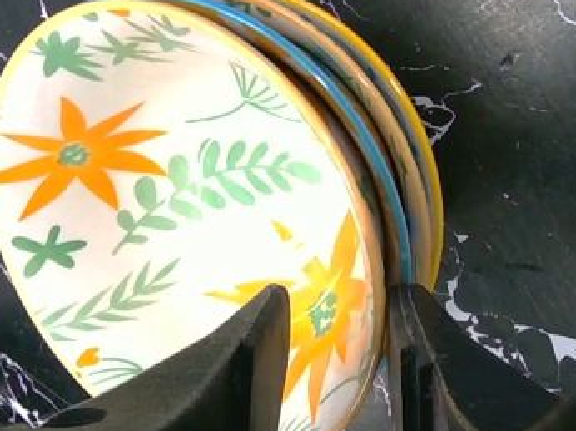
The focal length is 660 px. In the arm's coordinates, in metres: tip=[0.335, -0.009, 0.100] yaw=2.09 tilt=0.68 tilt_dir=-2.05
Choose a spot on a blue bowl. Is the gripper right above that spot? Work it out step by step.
Blue bowl: pixel (245, 25)
Spot straight below the gripper: (447, 198)
Error right in the picture ≈ -0.019 m
Error up in the picture ≈ 0.059 m
Picture right, in the arm's axes = (cos(yaw), sin(yaw)) = (cos(2.09), sin(2.09)) = (-0.496, 0.868)
Picture up, in the arm's axes = (-sin(yaw), cos(yaw)) = (-0.868, -0.496)
Move = error right * picture right + error up * picture up = -0.019 * (-0.496, 0.868) + 0.059 * (-0.868, -0.496) = (-0.042, -0.046) m
Goal = tip + move = (0.335, -0.009) + (-0.042, -0.046) = (0.293, -0.055) m
Length of the move = sqrt((-0.042)^2 + (-0.046)^2) = 0.062 m
Lined up (within 0.02 m)? 0.062 >= 0.02, so no
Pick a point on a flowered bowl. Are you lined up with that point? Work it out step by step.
Flowered bowl: pixel (167, 178)
Spot straight below the gripper: (447, 198)
Error right in the picture ≈ -0.077 m
Error up in the picture ≈ 0.011 m
Picture right, in the arm's axes = (cos(yaw), sin(yaw)) = (cos(2.09), sin(2.09)) = (-0.496, 0.868)
Picture up, in the arm's axes = (-sin(yaw), cos(yaw)) = (-0.868, -0.496)
Move = error right * picture right + error up * picture up = -0.077 * (-0.496, 0.868) + 0.011 * (-0.868, -0.496) = (0.029, -0.072) m
Goal = tip + move = (0.335, -0.009) + (0.029, -0.072) = (0.364, -0.081) m
Length of the move = sqrt(0.029^2 + (-0.072)^2) = 0.078 m
Lined up (within 0.02 m)? 0.078 >= 0.02, so no
